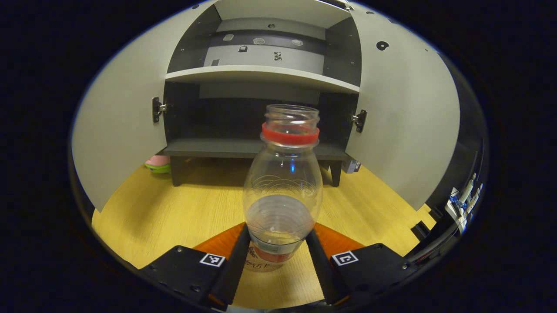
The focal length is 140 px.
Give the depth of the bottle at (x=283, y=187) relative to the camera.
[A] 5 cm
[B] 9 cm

B

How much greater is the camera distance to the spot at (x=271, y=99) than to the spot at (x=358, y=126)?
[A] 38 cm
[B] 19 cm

B

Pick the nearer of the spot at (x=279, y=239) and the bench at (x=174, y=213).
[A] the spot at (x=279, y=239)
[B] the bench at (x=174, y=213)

A

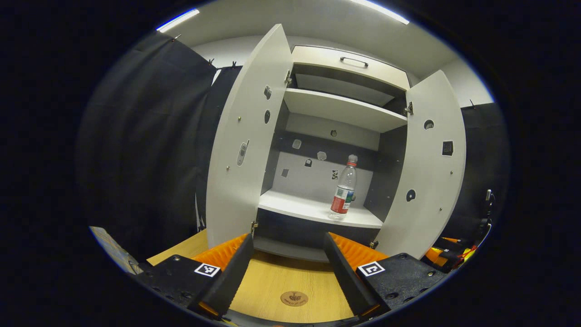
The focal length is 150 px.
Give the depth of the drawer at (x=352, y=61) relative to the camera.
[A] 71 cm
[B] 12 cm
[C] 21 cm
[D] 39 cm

D

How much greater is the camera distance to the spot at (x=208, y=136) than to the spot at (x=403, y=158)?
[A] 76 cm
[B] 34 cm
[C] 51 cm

C

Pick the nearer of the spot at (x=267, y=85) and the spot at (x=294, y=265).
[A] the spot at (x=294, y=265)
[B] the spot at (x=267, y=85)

B

